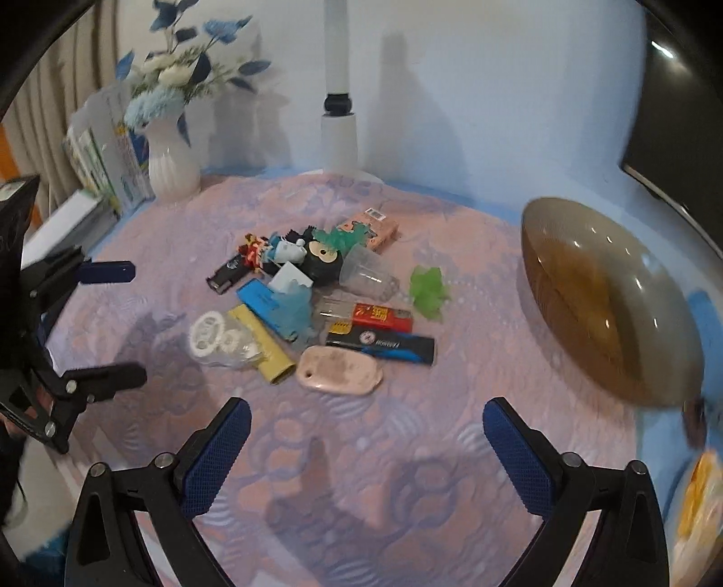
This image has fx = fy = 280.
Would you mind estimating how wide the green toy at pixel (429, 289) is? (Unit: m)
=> 0.033 m
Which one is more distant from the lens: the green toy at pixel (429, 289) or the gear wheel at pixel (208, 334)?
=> the green toy
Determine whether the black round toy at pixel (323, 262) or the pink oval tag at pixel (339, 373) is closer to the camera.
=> the pink oval tag
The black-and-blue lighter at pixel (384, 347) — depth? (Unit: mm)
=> 201 mm
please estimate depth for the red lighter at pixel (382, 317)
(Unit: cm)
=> 21.7 cm
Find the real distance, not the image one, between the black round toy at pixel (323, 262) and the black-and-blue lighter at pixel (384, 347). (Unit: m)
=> 0.087 m
